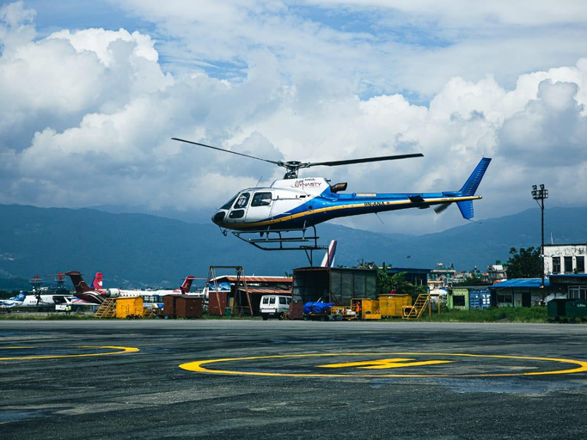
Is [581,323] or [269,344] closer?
[269,344]

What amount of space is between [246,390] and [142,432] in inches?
122

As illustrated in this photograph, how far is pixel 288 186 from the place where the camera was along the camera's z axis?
43256 mm

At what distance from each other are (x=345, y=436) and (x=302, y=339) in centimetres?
1690

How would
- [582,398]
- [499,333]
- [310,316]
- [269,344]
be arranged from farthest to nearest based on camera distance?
[310,316], [499,333], [269,344], [582,398]

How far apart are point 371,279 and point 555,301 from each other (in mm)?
14354

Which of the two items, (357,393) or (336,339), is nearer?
(357,393)

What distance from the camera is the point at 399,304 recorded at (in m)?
53.8

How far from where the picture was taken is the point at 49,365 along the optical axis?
14.1 meters

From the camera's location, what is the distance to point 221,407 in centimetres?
842

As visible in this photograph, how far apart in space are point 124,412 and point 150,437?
1616 millimetres

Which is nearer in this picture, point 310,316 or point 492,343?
point 492,343

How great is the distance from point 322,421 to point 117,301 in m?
55.9

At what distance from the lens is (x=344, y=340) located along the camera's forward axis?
73.3 feet

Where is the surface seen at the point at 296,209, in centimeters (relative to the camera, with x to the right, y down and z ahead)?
(16, -64, 4256)

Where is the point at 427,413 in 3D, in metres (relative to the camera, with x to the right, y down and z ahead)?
(1.48, 2.14, 7.84)

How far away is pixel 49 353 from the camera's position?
57.2ft

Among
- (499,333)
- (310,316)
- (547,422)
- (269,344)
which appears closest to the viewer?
(547,422)

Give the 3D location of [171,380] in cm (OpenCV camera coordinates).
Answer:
(-194, 255, 1135)

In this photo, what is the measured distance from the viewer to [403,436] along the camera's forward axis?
6.62 m

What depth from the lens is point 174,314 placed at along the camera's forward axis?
58803 mm

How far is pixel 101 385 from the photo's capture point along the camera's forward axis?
10815 mm

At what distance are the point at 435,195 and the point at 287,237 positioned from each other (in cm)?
940
